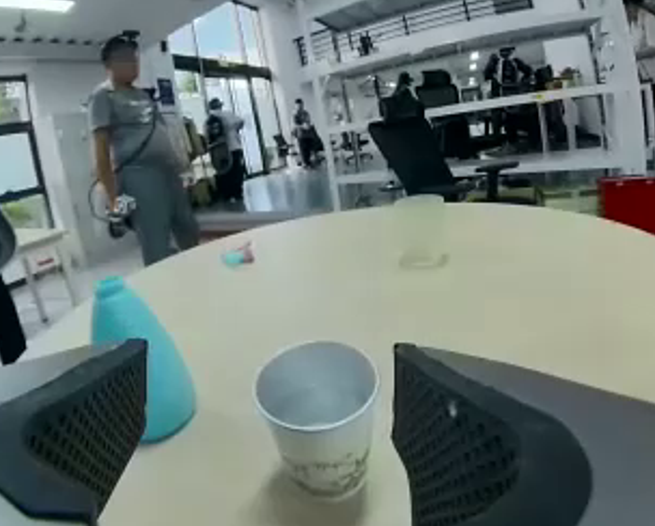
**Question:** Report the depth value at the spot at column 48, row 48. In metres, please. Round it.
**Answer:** 2.4 meters

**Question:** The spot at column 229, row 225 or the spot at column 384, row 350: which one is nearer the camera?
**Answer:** The spot at column 384, row 350

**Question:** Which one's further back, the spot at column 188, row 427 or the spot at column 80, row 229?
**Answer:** The spot at column 80, row 229

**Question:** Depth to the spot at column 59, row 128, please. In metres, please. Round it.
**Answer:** 2.5 meters

